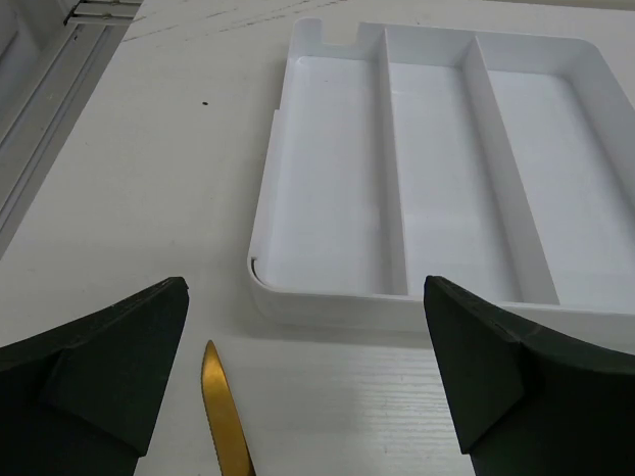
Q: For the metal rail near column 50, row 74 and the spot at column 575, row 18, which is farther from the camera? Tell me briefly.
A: The spot at column 575, row 18 lies farther out.
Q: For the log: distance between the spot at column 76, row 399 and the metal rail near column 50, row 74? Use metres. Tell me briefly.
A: Straight line: 0.398 meters.
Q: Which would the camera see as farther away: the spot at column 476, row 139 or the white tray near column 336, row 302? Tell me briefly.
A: the spot at column 476, row 139
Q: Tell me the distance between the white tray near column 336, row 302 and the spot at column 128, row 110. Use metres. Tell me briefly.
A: About 0.245 meters, straight-line.
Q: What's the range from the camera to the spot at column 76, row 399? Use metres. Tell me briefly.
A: About 0.083 meters from the camera.
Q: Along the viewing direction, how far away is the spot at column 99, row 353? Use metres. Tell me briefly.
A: Estimated at 0.093 meters.
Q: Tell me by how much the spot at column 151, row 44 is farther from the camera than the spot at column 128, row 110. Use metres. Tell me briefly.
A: Close to 0.054 meters.
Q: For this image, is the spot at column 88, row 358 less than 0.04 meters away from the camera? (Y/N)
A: N.
